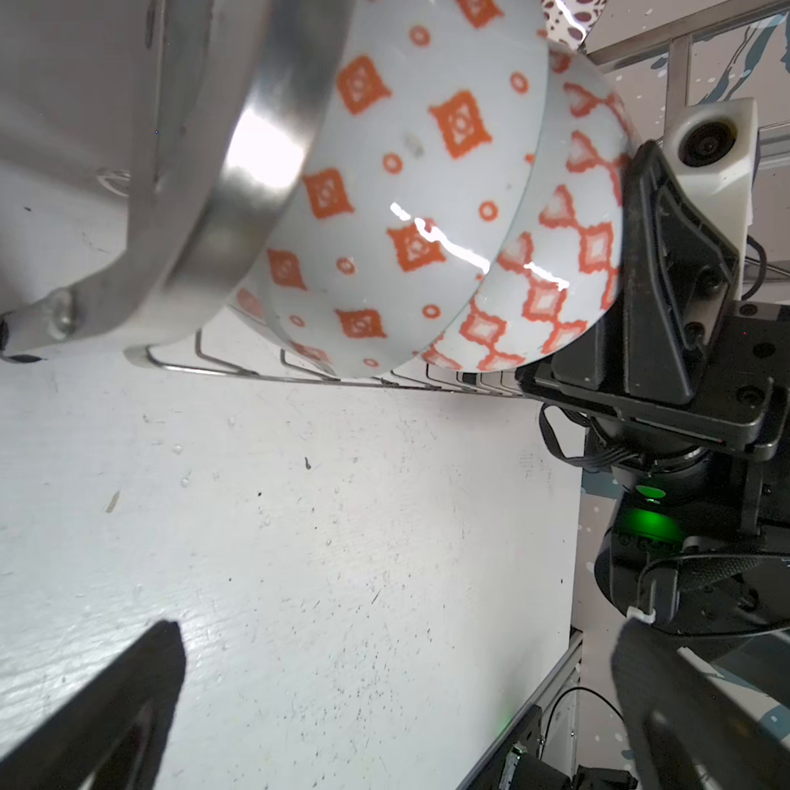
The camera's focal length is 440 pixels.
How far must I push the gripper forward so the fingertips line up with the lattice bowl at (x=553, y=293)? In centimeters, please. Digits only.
7.1

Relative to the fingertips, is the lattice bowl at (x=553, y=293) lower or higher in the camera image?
higher

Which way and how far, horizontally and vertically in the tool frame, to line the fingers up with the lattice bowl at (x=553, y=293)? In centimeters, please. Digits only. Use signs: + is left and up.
(-5.0, 5.0)

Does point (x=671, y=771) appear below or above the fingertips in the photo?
below

